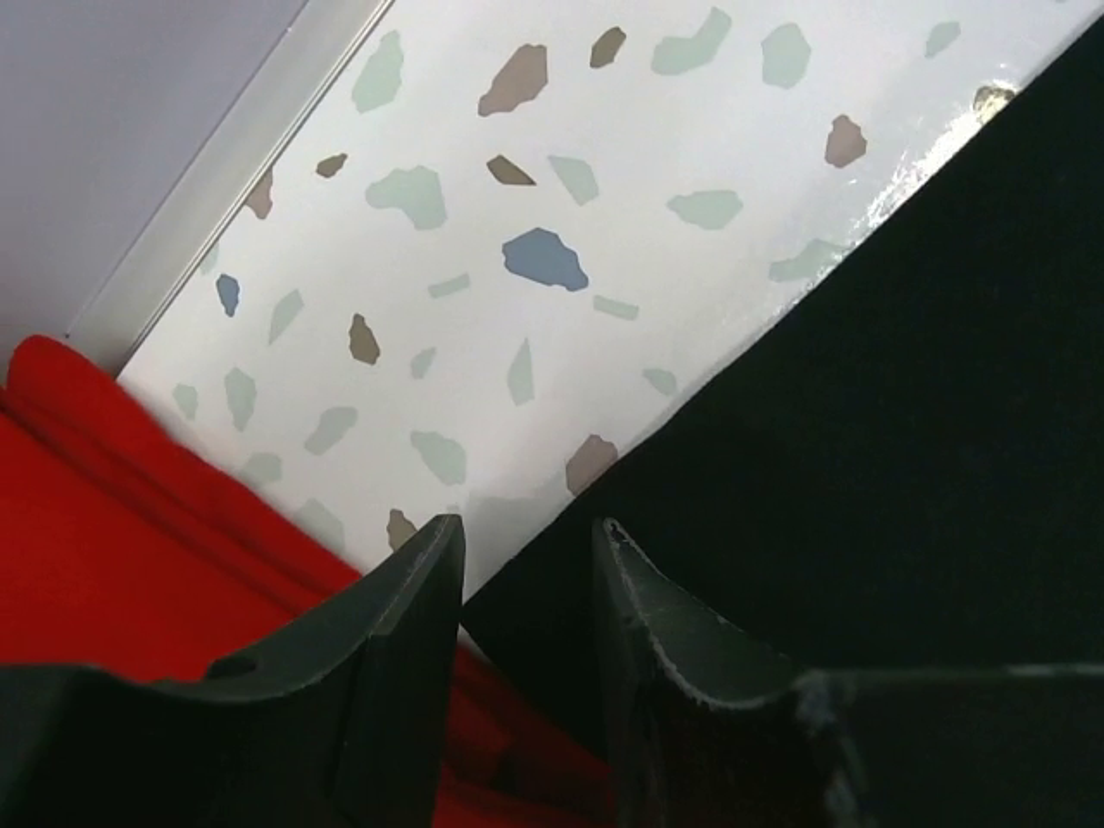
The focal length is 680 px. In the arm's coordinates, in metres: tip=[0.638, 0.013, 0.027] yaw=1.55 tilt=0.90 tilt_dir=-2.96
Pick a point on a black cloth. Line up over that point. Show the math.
Black cloth: pixel (880, 490)
Where the gripper would land: (536, 526)
Gap right in the image ≈ 0.075 m
Gap up in the image ≈ 0.010 m
Image right, in the arm's axes = (cos(yaw), sin(yaw)) = (cos(1.55), sin(1.55)) = (0.021, 1.000)
Image up, in the arm's axes = (-sin(yaw), cos(yaw)) = (-1.000, 0.021)
Move = gap right · image right + gap up · image up = 0.075 · (0.021, 1.000) + 0.010 · (-1.000, 0.021) = (-0.008, 0.075) m
Goal = tip + move = (0.638, 0.013) + (-0.008, 0.075) = (0.630, 0.088) m
Distance to move = √((-0.008)² + 0.075²) = 0.075 m
Lined up before the move (within 0.02 m)? 0.075 ≥ 0.02, so no
